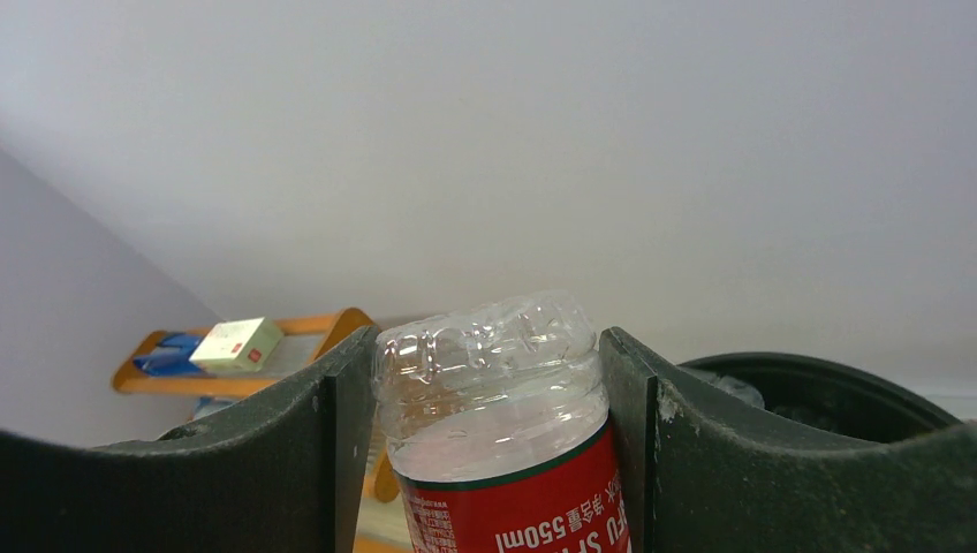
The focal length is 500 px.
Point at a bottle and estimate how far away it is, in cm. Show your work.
Pixel: (490, 391)
Edge pixels: (389, 456), (607, 417)
Span in the image = sqrt((607 - 389)^2 + (456 - 417)^2) = 221 px
Physical span: about 5.2 cm
Distance from the camera = focal length * physical span / span in the image = 500 * 5.2 / 221 = 11.8 cm
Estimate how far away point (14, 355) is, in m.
0.679
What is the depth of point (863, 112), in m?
0.296
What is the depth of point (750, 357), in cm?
29.7
